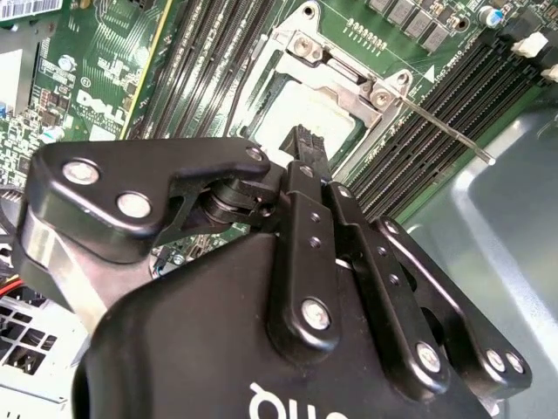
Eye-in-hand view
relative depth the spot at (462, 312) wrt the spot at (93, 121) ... -9.6 centimetres
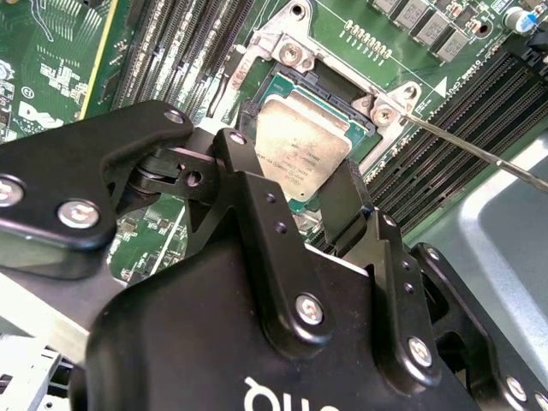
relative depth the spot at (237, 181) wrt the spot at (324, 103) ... -4.6 centimetres
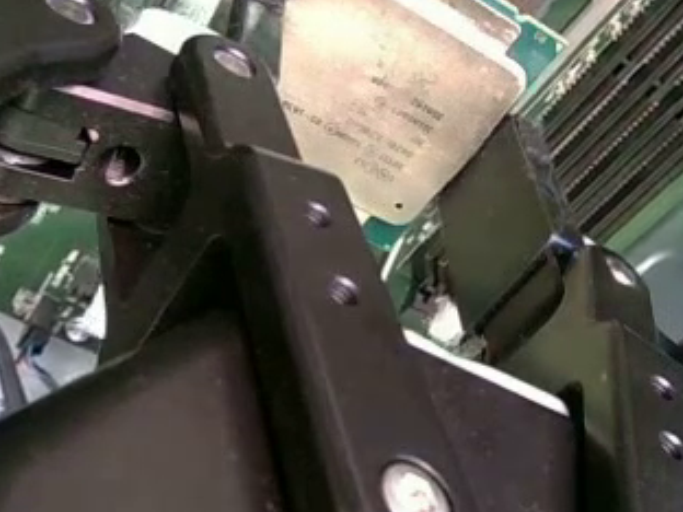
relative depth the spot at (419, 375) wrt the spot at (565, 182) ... -14.3 centimetres
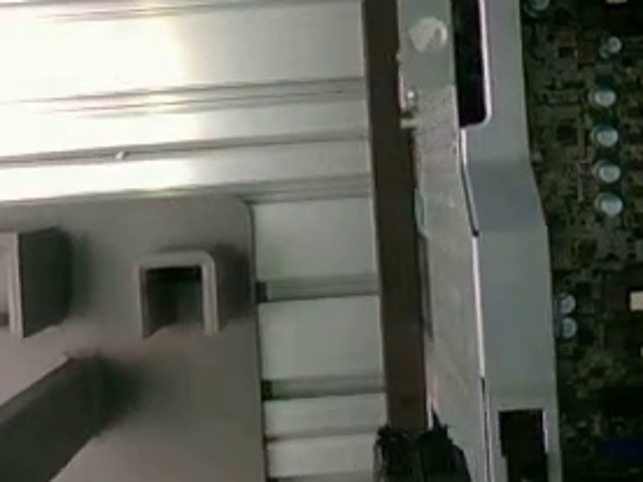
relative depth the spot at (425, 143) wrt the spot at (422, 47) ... 7.6 centimetres
